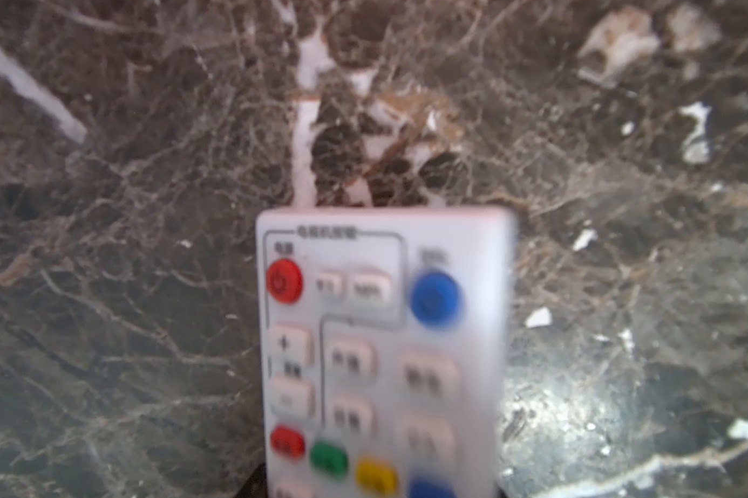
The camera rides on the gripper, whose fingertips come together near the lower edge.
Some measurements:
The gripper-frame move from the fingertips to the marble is 62 mm left, 82 mm up and 33 mm forward.
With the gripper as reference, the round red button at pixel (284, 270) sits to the left.
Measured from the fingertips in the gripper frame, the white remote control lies 5 mm right, 57 mm up and 6 mm back.
